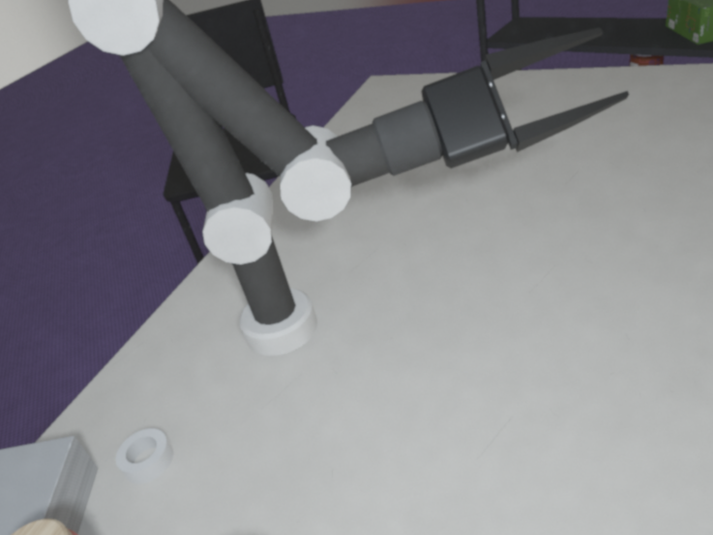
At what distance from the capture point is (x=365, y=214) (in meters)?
0.919

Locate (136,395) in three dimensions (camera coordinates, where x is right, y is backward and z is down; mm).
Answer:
(-252, -712, 147)

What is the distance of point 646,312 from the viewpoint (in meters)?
0.657

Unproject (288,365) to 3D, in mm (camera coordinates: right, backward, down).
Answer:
(-77, -701, 110)

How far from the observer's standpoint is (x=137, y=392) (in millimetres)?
715

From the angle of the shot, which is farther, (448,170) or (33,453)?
(448,170)

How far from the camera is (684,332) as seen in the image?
626 millimetres

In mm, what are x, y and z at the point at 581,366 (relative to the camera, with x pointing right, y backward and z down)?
(224, -618, 98)

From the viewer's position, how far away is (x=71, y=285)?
2.453 m

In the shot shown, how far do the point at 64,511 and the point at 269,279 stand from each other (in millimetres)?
292

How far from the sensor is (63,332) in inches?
87.33

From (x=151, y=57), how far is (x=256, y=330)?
313 millimetres

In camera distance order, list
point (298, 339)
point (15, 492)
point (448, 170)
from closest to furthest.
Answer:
point (15, 492) < point (298, 339) < point (448, 170)

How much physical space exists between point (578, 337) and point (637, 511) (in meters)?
0.198

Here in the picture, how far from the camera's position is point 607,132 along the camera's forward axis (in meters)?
0.968

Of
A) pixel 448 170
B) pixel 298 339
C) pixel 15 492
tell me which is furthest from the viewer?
pixel 448 170

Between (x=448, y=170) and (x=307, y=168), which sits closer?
(x=307, y=168)

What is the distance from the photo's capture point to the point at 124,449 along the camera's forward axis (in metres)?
0.625

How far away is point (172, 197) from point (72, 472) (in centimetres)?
137.9

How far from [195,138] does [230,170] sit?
0.047 meters

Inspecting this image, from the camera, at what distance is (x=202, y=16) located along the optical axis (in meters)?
1.965

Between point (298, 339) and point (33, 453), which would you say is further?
point (298, 339)

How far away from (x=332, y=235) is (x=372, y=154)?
314mm
